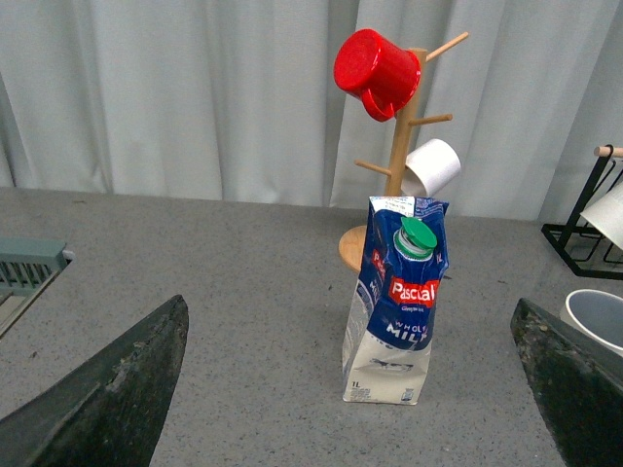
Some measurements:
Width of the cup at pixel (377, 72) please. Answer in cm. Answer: 7
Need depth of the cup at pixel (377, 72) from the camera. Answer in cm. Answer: 39
